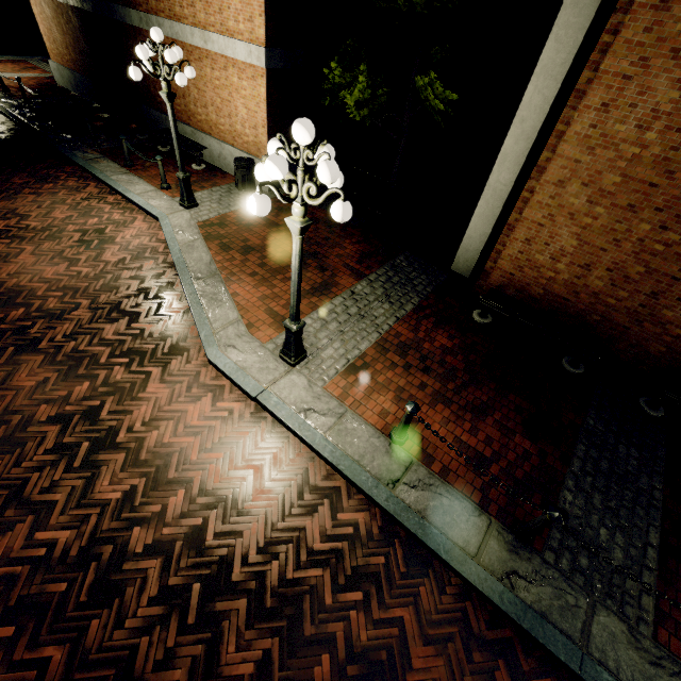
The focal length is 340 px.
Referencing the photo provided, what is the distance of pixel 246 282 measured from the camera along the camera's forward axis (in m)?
7.48

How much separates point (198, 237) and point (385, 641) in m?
8.49

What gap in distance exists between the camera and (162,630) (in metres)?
3.51

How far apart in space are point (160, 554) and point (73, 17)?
61.9 feet

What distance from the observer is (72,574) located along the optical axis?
3727 millimetres

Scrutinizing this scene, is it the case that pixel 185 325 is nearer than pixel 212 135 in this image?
Yes

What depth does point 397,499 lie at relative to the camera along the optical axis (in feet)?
15.1

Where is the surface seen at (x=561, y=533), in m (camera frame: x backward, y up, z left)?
(-4.57, -2.59, -2.96)

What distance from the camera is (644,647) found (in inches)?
150

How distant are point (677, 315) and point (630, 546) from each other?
13.3ft

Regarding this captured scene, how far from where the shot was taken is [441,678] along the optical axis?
3527 mm

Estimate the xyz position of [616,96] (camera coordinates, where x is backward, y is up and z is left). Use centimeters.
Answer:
(-515, 370, -418)

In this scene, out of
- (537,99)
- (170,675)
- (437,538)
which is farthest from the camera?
(537,99)

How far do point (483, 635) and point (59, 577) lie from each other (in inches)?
186

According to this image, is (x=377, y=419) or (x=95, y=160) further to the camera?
(x=95, y=160)

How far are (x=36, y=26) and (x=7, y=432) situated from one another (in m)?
37.7

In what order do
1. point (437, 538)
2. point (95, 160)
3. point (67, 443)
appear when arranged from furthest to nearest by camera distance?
point (95, 160) > point (67, 443) > point (437, 538)

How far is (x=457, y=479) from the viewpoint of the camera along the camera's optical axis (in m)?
4.94

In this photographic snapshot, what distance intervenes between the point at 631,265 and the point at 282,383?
649cm

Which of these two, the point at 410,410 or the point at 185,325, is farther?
the point at 185,325

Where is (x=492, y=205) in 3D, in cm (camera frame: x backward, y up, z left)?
(-768, 303, -342)

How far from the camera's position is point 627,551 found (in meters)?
4.52

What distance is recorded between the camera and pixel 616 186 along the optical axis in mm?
5660
